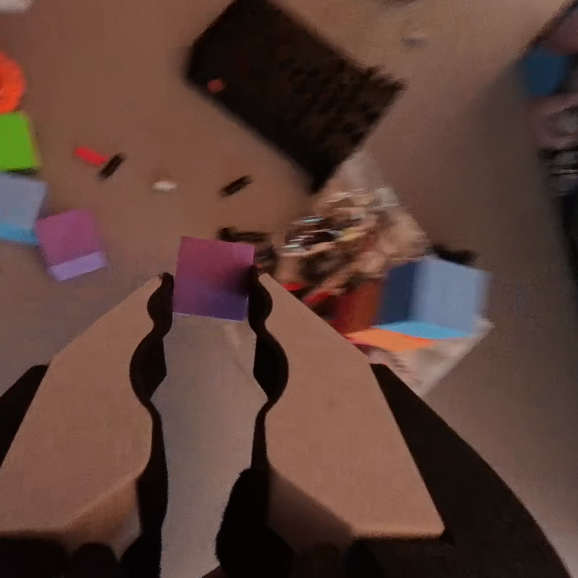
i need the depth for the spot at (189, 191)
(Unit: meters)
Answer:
I'd say 0.245m.
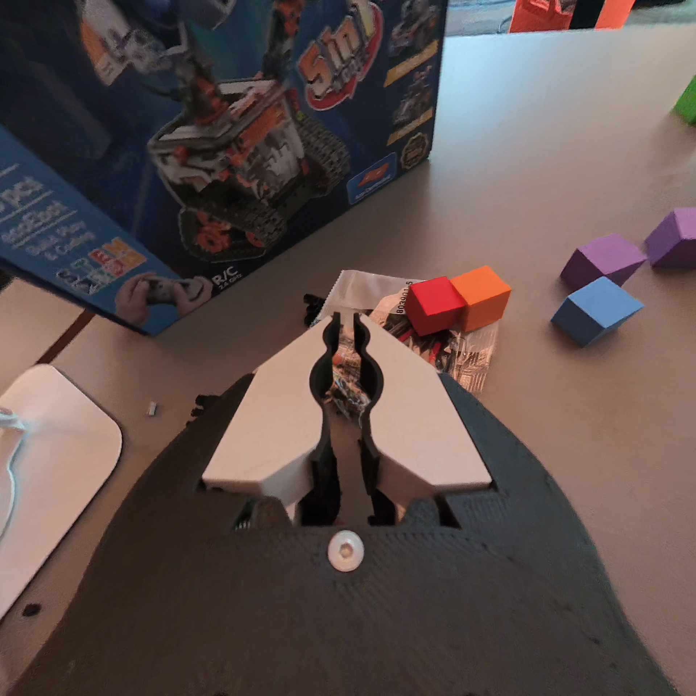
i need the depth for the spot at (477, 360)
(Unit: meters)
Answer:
I'd say 0.183m.
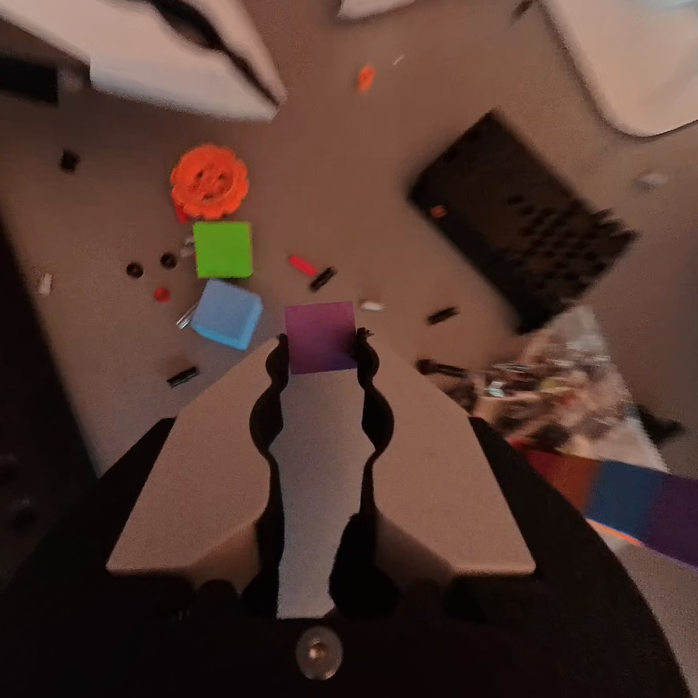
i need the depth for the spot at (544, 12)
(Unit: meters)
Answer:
I'd say 0.276m.
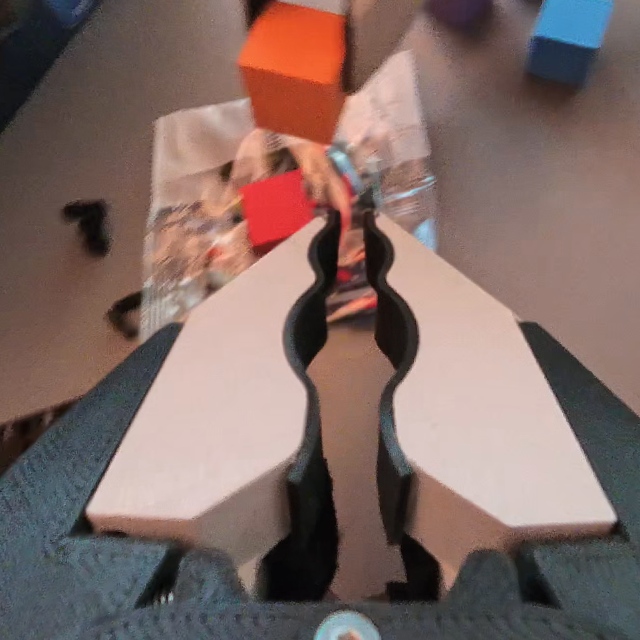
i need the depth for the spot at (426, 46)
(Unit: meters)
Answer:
I'd say 0.242m.
